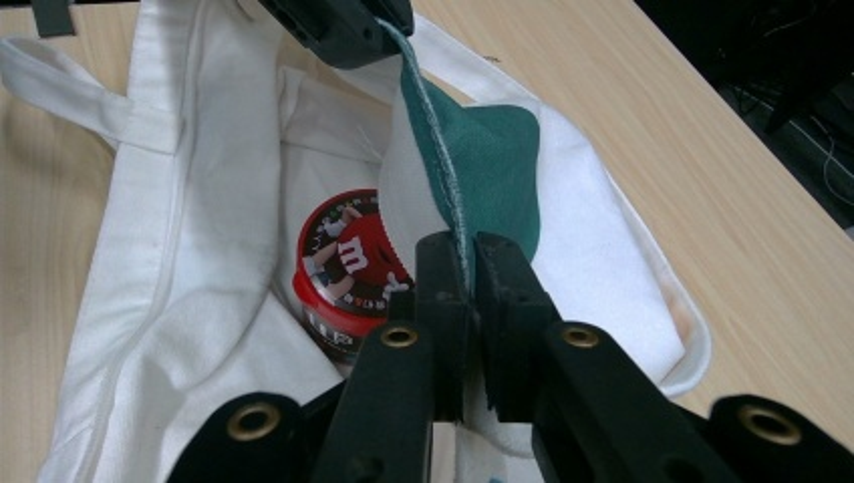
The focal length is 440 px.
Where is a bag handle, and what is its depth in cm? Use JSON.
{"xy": [43, 75], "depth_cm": 24.0}
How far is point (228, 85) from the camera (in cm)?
26.5
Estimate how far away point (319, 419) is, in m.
0.064
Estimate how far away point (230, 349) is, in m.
0.202
